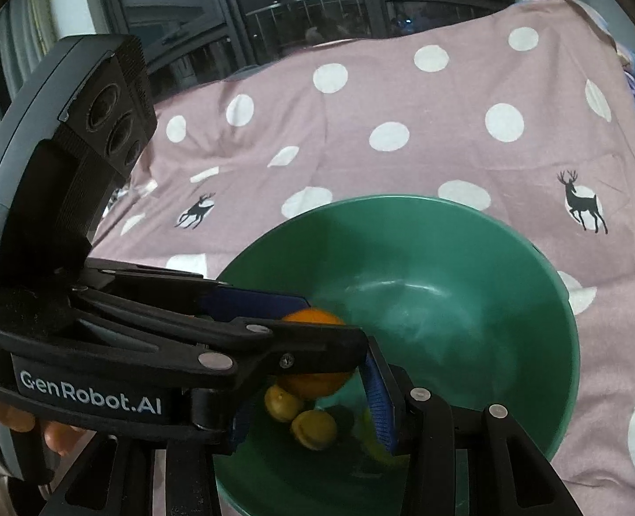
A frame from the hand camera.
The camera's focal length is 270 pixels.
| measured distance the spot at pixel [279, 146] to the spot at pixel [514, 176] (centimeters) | 42.6 |
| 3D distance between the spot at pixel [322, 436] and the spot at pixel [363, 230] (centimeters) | 14.2 |
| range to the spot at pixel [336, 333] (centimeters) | 9.4 |
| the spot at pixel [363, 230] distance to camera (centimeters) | 20.0 |
